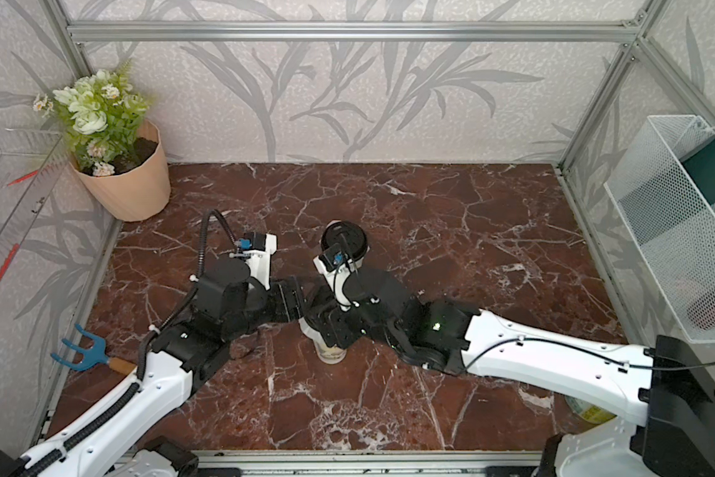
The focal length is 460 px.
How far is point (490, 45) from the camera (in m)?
1.019
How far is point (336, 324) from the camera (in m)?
0.674
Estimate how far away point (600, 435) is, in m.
0.559
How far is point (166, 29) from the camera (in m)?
0.958
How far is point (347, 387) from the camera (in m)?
0.866
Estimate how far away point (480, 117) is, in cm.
117.2
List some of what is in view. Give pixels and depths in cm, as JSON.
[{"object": "blue plastic fork clip", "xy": [95, 356], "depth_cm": 90.2}, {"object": "potted white flower plant", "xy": [118, 152], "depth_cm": 104.2}]
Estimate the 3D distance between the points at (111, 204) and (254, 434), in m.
0.585
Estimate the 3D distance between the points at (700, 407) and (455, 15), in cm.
78.6
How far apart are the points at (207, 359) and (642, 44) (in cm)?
103.1
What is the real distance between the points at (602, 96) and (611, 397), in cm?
85.2
